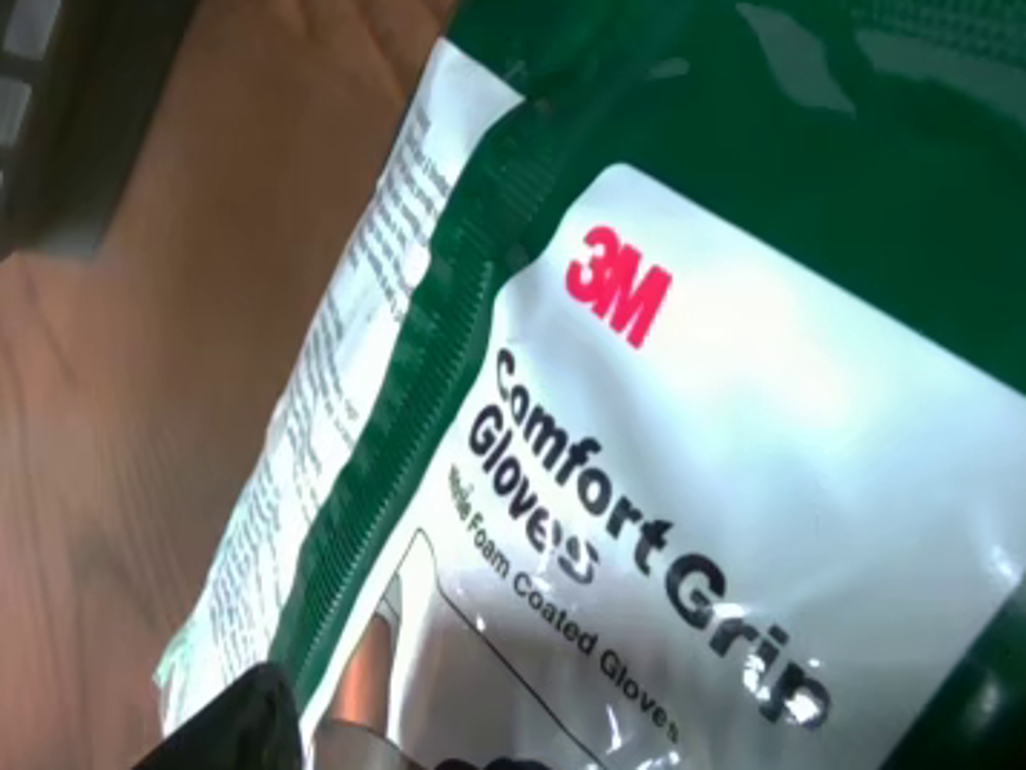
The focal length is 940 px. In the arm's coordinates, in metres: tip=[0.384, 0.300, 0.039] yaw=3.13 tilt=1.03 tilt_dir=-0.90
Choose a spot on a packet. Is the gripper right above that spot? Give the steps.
Packet: pixel (811, 182)
Where the gripper would land: (800, 719)
Gap right in the image ~ 0.035 m
Gap up in the image ~ 0.047 m
Image right, in the arm's axes = (cos(yaw), sin(yaw)) = (cos(3.13), sin(3.13)) = (-1.000, 0.012)
Image up, in the arm's axes = (-sin(yaw), cos(yaw)) = (-0.012, -1.000)
Move = gap right * image right + gap up * image up = 0.035 * (-1.000, 0.012) + 0.047 * (-0.012, -1.000) = (-0.036, -0.047) m
New position = tip + move = (0.384, 0.300) + (-0.036, -0.047) = (0.348, 0.253) m
Length of the move = sqrt((-0.036)**2 + (-0.047)**2) = 0.059 m
Lined up (within 0.02 m)? 0.059 >= 0.02, so no
